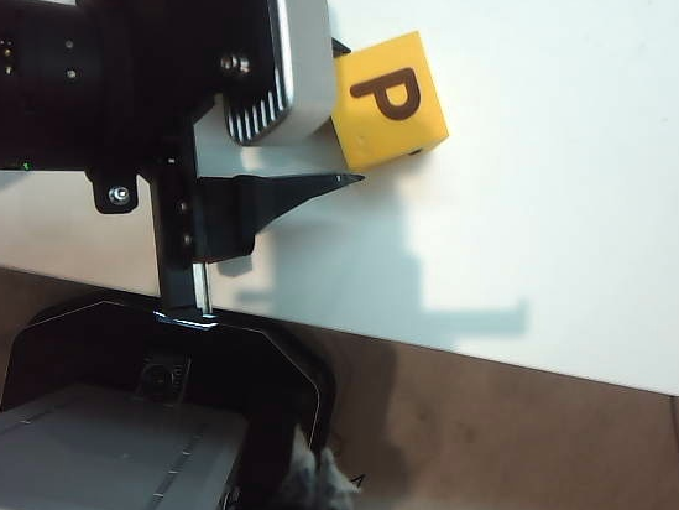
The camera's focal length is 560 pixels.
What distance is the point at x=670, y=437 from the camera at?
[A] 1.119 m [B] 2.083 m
A
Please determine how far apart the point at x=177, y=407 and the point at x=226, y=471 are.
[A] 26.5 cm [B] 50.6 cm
A
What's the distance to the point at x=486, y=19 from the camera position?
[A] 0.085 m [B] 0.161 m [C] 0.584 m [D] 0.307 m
D
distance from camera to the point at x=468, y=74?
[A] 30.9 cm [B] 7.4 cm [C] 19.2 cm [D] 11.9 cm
A
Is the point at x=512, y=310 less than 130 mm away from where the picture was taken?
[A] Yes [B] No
B
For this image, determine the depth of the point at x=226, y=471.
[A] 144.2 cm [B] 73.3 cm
B
